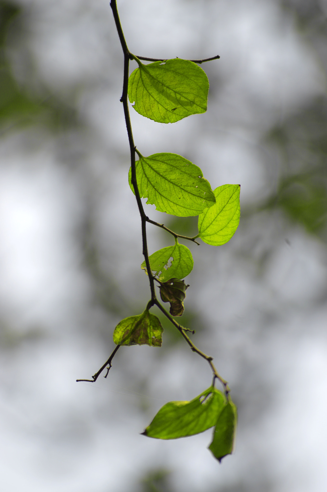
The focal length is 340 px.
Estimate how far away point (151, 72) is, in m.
0.18
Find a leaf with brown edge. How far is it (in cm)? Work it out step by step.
Pixel: (139, 330)
Edges: (113, 333), (162, 328)
Size in the image = sqrt((162 - 113)**2 + (333 - 328)**2) = 49 px
Actual size ~ 3.0 cm
Depth = focal length * actual size / size in the image = 340 * 3.0 / 49 = 20.8 cm
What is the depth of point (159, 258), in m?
0.22
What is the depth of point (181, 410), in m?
0.17
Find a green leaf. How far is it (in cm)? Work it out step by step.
Pixel: (172, 185)
Edges: (136, 165), (212, 204)
Size in the image = sqrt((212 - 136)**2 + (204 - 165)**2) = 85 px
Actual size ~ 4.9 cm
Depth = focal length * actual size / size in the image = 340 * 4.9 / 85 = 19.6 cm
